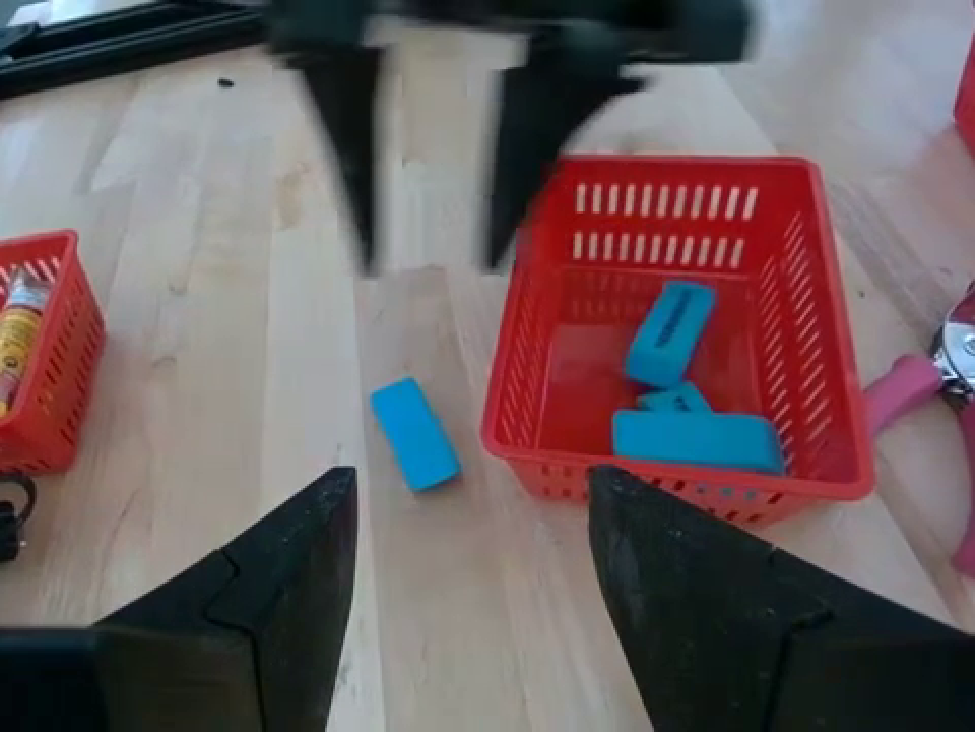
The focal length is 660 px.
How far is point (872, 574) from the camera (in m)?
0.22
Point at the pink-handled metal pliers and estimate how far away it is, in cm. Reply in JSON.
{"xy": [959, 373], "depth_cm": 24.5}
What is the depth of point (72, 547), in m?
0.28
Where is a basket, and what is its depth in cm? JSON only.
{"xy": [716, 222], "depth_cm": 29.1}
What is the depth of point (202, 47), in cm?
52.5
